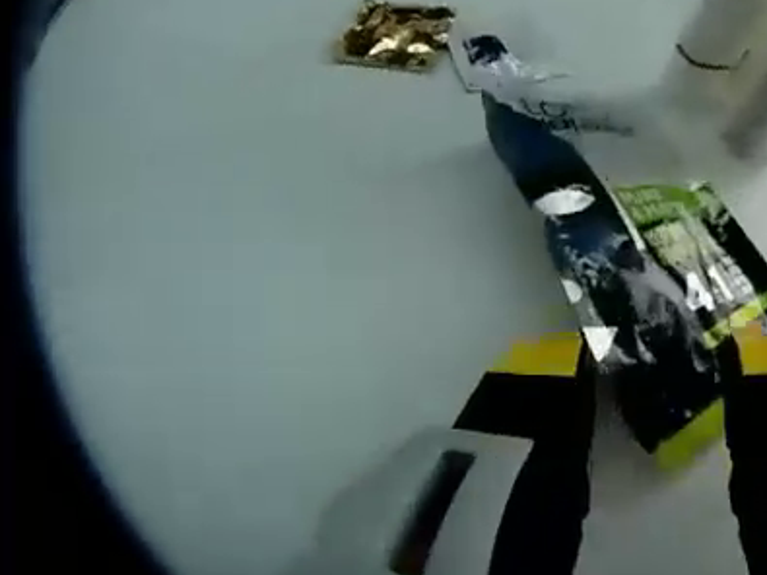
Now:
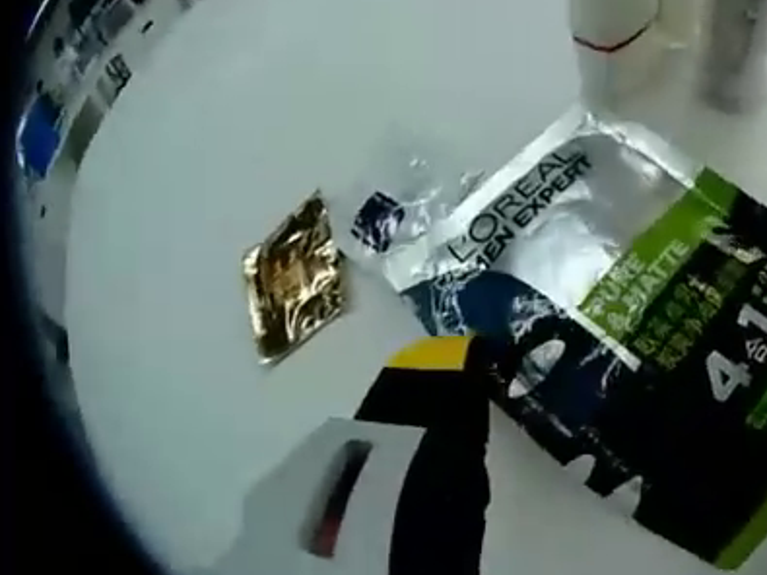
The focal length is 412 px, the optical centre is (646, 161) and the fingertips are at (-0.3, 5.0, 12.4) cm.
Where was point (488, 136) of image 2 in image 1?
[583, 67]
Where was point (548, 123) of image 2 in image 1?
[624, 87]
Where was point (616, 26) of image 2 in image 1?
[707, 53]
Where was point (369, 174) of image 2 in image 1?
[495, 23]
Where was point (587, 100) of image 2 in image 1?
[656, 92]
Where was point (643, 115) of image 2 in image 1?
[685, 124]
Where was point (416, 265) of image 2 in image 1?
[495, 90]
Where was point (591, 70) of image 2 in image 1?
[672, 71]
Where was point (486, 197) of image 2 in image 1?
[562, 95]
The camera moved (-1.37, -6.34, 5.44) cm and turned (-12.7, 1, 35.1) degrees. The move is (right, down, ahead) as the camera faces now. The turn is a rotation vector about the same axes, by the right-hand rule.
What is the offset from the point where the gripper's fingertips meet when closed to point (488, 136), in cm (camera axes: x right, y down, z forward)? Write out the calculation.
Same point in image 1: (583, 67)
Lens distortion: small
Without the rotation = (583, 67) rotated by (12.7, -1, -35.1) degrees = (498, 31)
Disparity in y = 31 - 136 = -105 px
Pixels from centre = 31 - 161 = -130 px
Depth = (focal length · move down - pixels from centre · move ahead) / disparity = (412 · (-6.34) - (-130) · 5.44) / (-105) = (-2612.08 - (-707.2)) / (-105) = -1904.88 / (-105) = 18.1 cm
Right of the camera ≈ -7.3 cm
Down from the camera ≈ -1.1 cm
Offset = (right, down, depth) - fingertips = (-7.3, -1.1, 18.1) - (-0.3, 5.0, 12.4) = (-7.0, -6.1, 5.7) cm
If I closed now, would that point be between the fingertips? no
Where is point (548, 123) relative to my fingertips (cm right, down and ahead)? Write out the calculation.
Same point in image 1: (624, 87)
Lens distortion: small
Without the rotation = (624, 87) rotated by (12.7, -1, -35.1) degrees = (546, 24)
Disparity in y = 24 - 123 = -99 px
Pixels from centre = 24 - 161 = -137 px
Depth = (focal length · move down - pixels from centre · move ahead) / disparity = (412 · (-6.34) - (-137) · 5.44) / (-99) = (-2612.08 - (-745.28)) / (-99) = -1866.8 / (-99) = 18.9 cm
Right of the camera = (x - centre x) · depth / focal length = (548 - 646) · 18.9 / 412 = -4.5 cm
Down from the camera = (y - centre y) · depth / focal length = (123 - 161) · 18.9 / 412 = -1.7 cm
Offset = (right, down, depth) - fingertips = (-4.5, -1.7, 18.9) - (-0.3, 5.0, 12.4) = (-4.2, -6.7, 6.5) cm
If I closed now, would that point be between the fingertips? no
